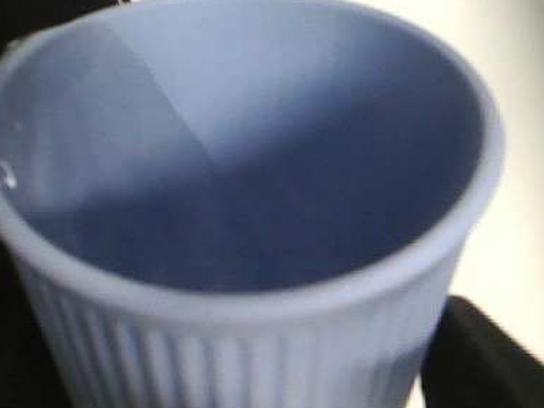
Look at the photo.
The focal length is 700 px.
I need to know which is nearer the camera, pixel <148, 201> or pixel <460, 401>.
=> Pixel <460, 401>
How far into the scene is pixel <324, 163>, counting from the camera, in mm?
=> Approx. 164 millimeters
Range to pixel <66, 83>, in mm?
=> Approx. 140 millimeters
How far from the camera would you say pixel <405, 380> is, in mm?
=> Approx. 89 millimeters
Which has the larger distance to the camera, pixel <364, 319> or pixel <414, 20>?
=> Pixel <414, 20>
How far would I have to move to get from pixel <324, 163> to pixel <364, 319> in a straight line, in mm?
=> Approx. 81 millimeters
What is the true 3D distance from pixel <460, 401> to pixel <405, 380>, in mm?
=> Approx. 21 millimeters
